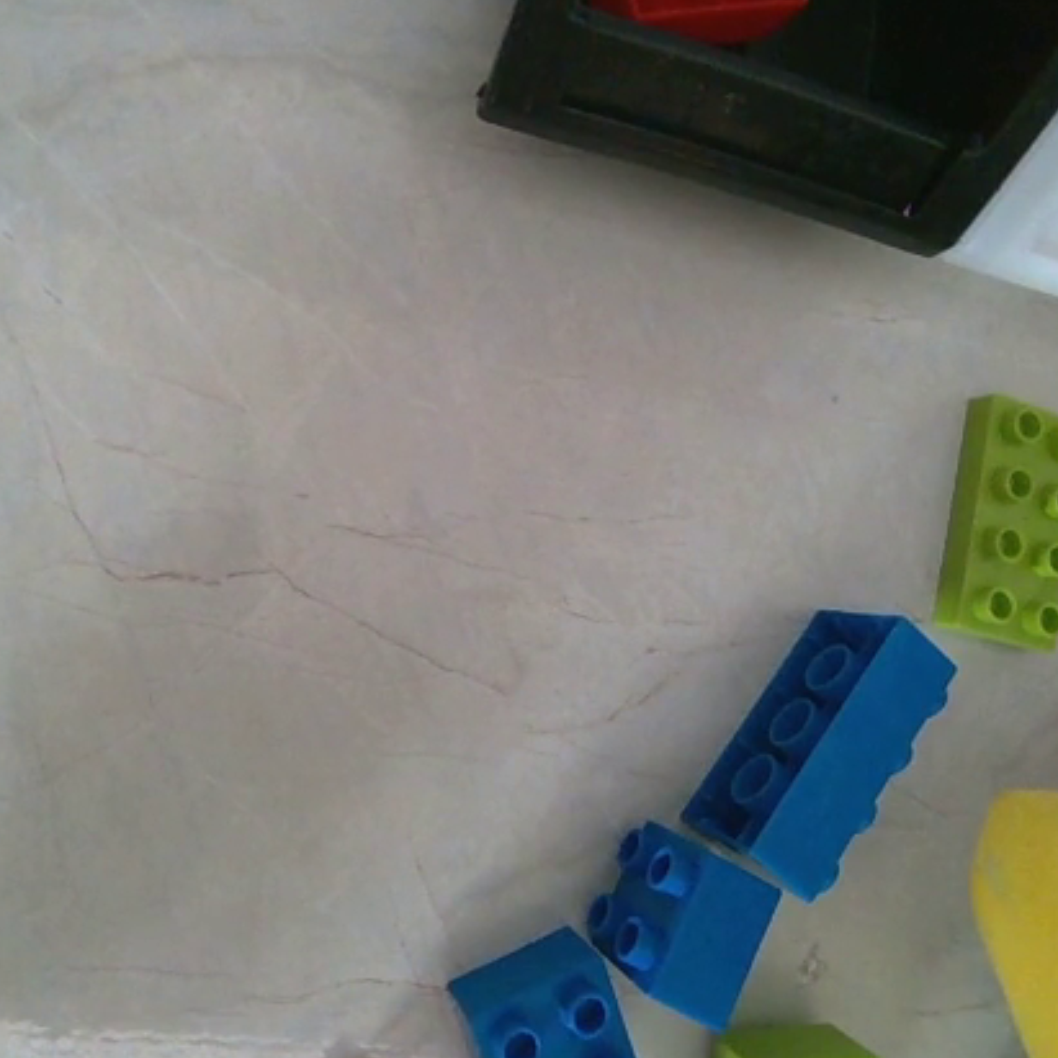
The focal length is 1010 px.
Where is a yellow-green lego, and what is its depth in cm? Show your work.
Pixel: (1007, 554)
Edges: (996, 638), (1035, 407)
Span in pixels = √((1035 − 996)² + (638 − 407)²) = 234 px
True span ≈ 6.3 cm
Distance = focal length × true span ÷ span in pixels = 1010 × 6.3 ÷ 234 = 27.2 cm
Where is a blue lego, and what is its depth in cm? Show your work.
Pixel: (796, 783)
Edges: (751, 856), (905, 619)
Span in pixels = √((905 − 751)² + (856 − 619)²) = 283 px
True span ≈ 6.4 cm
Distance = focal length × true span ÷ span in pixels = 1010 × 6.4 ÷ 283 = 22.8 cm
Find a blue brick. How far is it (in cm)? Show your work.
Pixel: (683, 920)
Edges: (613, 890), (754, 960)
Span in pixels = √((754 − 613)² + (960 − 890)²) = 157 px
True span ≈ 3.3 cm
Distance = focal length × true span ÷ span in pixels = 1010 × 3.3 ÷ 157 = 21.2 cm
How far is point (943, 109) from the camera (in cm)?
24.2
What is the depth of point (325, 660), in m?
0.225
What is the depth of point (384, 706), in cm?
22.7
